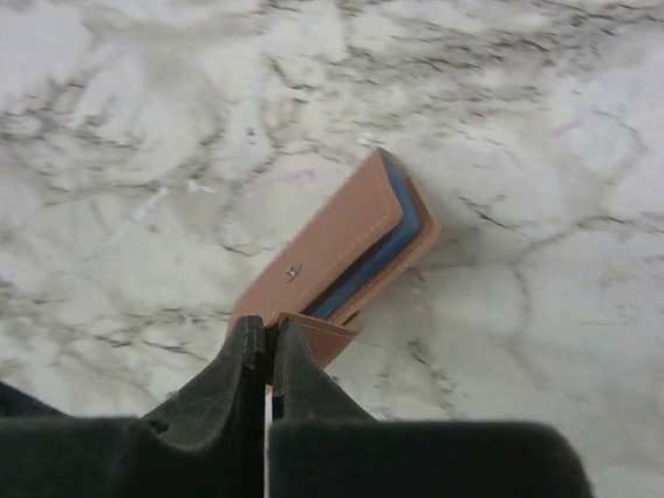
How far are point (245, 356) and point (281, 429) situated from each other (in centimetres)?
7.6

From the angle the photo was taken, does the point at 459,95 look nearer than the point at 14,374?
Yes

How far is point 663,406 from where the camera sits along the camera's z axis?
20.7cm

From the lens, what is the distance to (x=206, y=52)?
10.44 inches

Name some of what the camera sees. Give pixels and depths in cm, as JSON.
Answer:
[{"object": "card holder", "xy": [343, 256], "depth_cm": 17.9}]

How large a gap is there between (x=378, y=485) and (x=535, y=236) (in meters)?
0.205

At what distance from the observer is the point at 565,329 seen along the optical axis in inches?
8.54

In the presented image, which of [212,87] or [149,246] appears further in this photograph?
[149,246]

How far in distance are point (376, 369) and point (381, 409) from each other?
20mm

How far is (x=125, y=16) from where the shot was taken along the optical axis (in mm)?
282

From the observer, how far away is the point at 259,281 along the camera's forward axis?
23.8cm

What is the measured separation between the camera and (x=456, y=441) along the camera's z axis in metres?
0.033

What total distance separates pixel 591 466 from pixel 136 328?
0.819 feet

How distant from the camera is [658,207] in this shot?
0.201 metres

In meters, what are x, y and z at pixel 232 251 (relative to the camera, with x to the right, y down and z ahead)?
(-0.054, 0.001, 0.273)

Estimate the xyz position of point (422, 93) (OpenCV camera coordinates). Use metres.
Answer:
(0.039, -0.068, 0.228)

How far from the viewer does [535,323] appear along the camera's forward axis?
0.221 meters

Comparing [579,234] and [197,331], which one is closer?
[579,234]
